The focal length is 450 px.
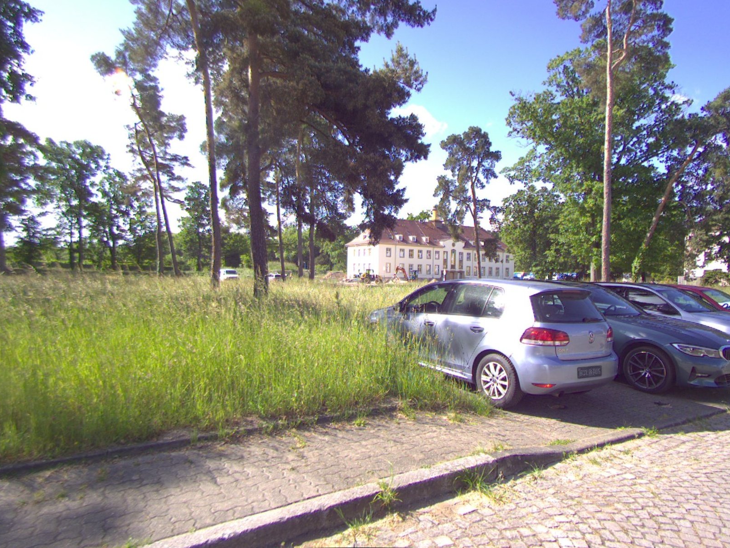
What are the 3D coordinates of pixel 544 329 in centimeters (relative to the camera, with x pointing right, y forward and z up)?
(203, 507, -61)

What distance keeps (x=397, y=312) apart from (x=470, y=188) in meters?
58.9

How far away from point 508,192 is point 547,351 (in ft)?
261

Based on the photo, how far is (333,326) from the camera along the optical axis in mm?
5524

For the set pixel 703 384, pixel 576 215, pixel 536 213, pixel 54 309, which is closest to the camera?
pixel 54 309

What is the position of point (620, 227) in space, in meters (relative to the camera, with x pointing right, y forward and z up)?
(28.88, 50.75, 5.09)

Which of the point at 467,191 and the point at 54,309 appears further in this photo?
the point at 467,191

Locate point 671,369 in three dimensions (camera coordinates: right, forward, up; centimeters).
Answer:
(416, 610, -125)

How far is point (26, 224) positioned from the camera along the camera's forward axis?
77523 mm

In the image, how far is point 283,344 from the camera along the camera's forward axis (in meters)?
5.07

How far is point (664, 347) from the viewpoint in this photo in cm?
608

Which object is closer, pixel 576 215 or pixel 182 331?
pixel 182 331

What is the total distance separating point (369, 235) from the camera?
10.8m

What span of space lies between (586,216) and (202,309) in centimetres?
5202

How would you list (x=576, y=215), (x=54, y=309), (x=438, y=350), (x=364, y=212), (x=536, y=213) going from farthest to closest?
(x=536, y=213)
(x=576, y=215)
(x=364, y=212)
(x=438, y=350)
(x=54, y=309)

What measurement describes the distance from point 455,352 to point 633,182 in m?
53.3

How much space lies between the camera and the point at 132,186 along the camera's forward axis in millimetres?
50861

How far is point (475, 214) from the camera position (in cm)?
6424

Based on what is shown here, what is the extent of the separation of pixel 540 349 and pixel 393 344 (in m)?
1.73

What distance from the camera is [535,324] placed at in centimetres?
496

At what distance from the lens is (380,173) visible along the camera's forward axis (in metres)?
8.64

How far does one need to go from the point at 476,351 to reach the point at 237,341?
9.59ft

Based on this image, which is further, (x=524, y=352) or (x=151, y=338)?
(x=524, y=352)
